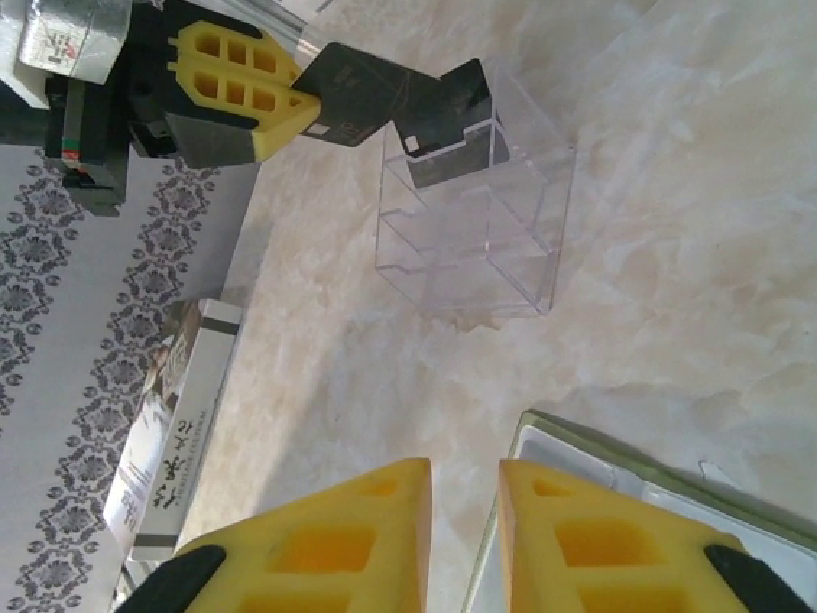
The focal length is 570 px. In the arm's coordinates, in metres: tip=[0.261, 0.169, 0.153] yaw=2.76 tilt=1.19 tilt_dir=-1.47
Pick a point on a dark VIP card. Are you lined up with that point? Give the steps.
Dark VIP card: at (362, 88)
Going straight down, the gripper lands at: (812, 533)
Gap right in the picture ≈ -0.095 m
Gap up in the picture ≈ 0.186 m
Picture right, in the arm's axes = (cos(yaw), sin(yaw)) = (cos(2.76), sin(2.76)) = (-0.928, 0.372)
Picture up, in the arm's axes = (-sin(yaw), cos(yaw)) = (-0.372, -0.928)
Move = gap right * picture right + gap up * picture up = -0.095 * (-0.928, 0.372) + 0.186 * (-0.372, -0.928) = (0.019, -0.208) m
Goal = tip + move = (0.261, 0.169) + (0.019, -0.208) = (0.280, -0.039) m
Length of the move = sqrt(0.019^2 + (-0.208)^2) = 0.209 m
Lined up (within 0.02 m)? 0.209 >= 0.02, so no
